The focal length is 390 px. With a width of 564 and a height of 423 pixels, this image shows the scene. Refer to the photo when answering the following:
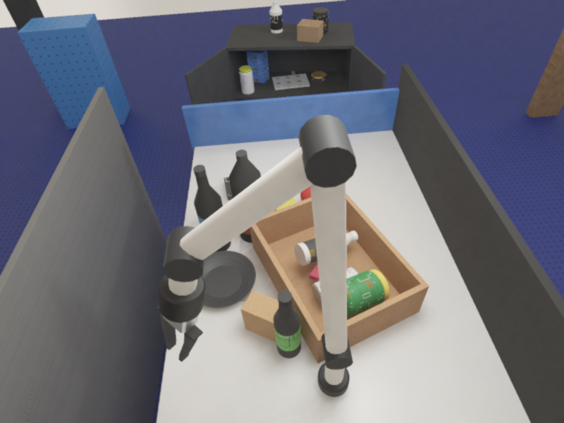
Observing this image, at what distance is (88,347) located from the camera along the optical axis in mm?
1112

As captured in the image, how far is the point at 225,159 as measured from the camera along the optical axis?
149.6cm

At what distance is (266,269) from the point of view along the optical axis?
110.5 centimetres

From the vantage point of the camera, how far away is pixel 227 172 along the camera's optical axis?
1.44 metres

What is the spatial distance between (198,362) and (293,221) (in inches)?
18.41

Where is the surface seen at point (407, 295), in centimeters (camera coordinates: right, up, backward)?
(29.2, -19.6, -90.9)

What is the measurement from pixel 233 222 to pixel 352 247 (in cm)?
74.3

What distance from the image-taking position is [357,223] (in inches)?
44.62

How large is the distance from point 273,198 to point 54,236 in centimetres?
79.2

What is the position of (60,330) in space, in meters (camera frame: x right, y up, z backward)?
(-0.557, -0.300, -0.981)

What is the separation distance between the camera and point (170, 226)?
2.31 metres

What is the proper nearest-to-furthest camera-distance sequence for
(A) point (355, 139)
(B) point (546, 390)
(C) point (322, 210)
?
(C) point (322, 210) → (B) point (546, 390) → (A) point (355, 139)

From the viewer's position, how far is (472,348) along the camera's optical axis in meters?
0.94

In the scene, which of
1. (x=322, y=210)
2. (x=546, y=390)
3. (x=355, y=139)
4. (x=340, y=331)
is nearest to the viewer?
(x=322, y=210)

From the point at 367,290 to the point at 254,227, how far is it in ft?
1.16

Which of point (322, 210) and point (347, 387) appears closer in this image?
point (322, 210)

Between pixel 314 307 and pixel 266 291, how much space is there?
14.0cm

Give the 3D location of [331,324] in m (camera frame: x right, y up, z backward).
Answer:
(0.085, -0.193, -0.666)

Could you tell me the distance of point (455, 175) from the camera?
1.06 meters

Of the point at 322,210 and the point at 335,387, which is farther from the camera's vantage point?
the point at 335,387

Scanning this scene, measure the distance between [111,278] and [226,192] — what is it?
47.7 centimetres

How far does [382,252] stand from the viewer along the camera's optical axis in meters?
1.05
